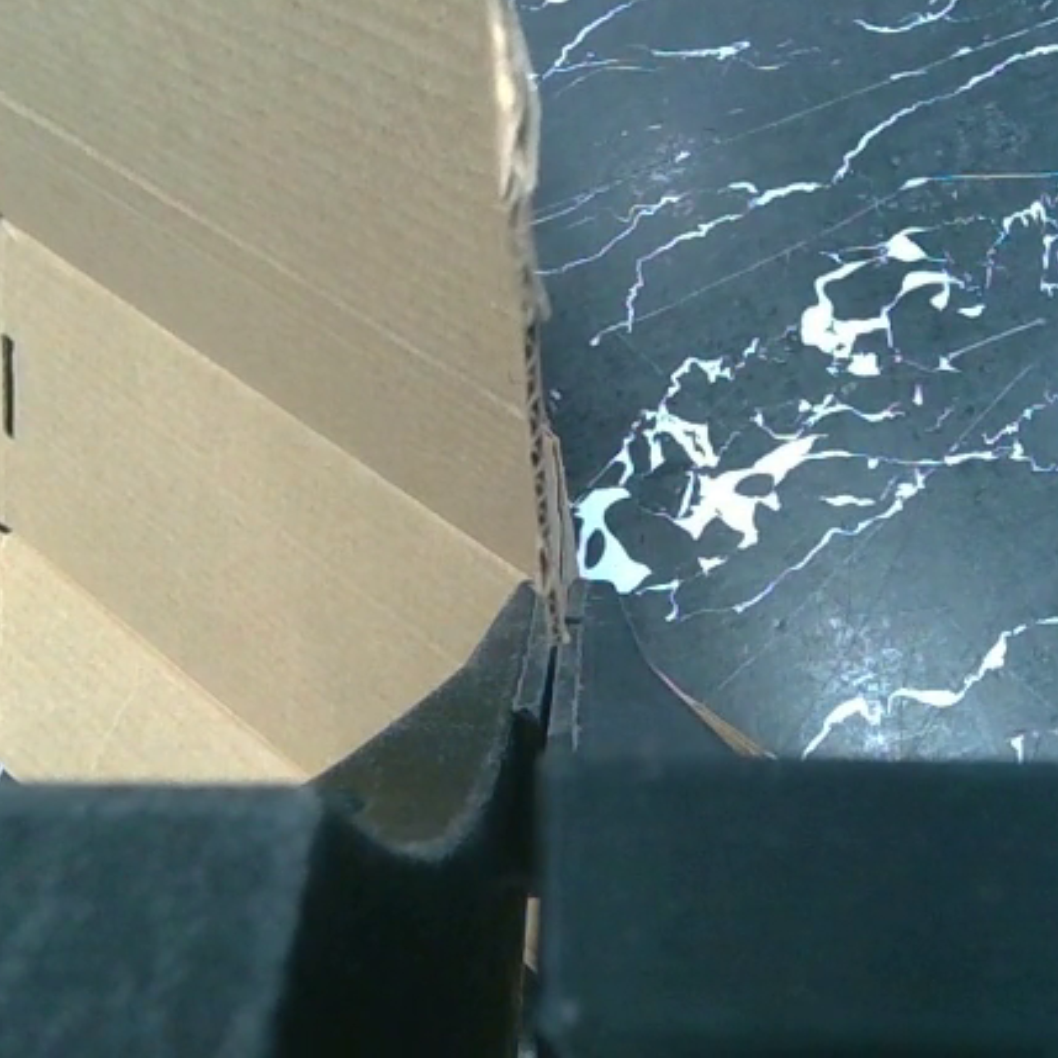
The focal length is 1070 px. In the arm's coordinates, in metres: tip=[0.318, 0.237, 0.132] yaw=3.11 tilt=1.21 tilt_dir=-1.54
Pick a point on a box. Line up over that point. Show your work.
Box: pixel (104, 250)
Where the gripper would land: (652, 706)
Error right in the picture ≈ -0.102 m
Error up in the picture ≈ 0.084 m
Picture right, in the arm's axes = (cos(yaw), sin(yaw)) = (cos(3.11), sin(3.11)) = (-1.000, 0.032)
Picture up, in the arm's axes = (-sin(yaw), cos(yaw)) = (-0.032, -1.000)
Move = error right × picture right + error up × picture up = -0.102 × (-1.000, 0.032) + 0.084 × (-0.032, -1.000) = (0.099, -0.087) m
New position = tip + move = (0.318, 0.237) + (0.099, -0.087) = (0.417, 0.150) m
Distance to move = √(0.099² + (-0.087)²) = 0.132 m
Lined up to begin with (within 0.02 m)? 0.132 ≥ 0.02, so no
